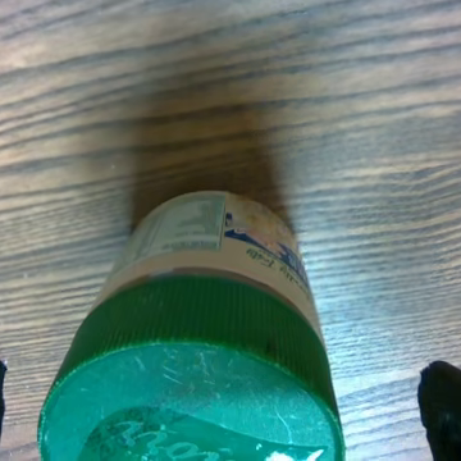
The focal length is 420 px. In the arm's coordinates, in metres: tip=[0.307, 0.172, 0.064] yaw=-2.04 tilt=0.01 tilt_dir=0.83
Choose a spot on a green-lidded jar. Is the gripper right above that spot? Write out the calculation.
Green-lidded jar: at (192, 382)
Going straight down, the gripper lands at: (220, 380)
Offset right in the image ~ -0.005 m
Offset up in the image ~ 0.011 m
Image right, in the arm's axes = (cos(yaw), sin(yaw)) = (cos(-2.04), sin(-2.04)) = (-0.452, -0.892)
Image up, in the arm's axes = (-sin(yaw), cos(yaw)) = (0.892, -0.452)
Move = offset right * image right + offset up * image up = -0.005 * (-0.452, -0.892) + 0.011 * (0.892, -0.452) = (0.012, -0.001) m
Goal = tip + move = (0.307, 0.172) + (0.012, -0.001) = (0.319, 0.171) m
Distance to move = sqrt(0.012**2 + (-0.001)**2) = 0.012 m
Lined up (within 0.02 m)? 0.012 < 0.02, so yes
